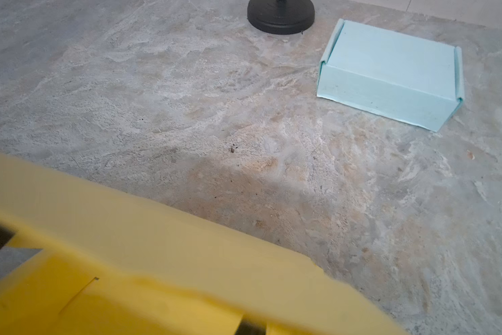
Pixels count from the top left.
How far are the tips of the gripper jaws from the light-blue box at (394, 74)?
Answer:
Distance is 26 cm.
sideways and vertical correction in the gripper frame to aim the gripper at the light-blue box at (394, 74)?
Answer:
It's 13 cm to the right and 6 cm up.
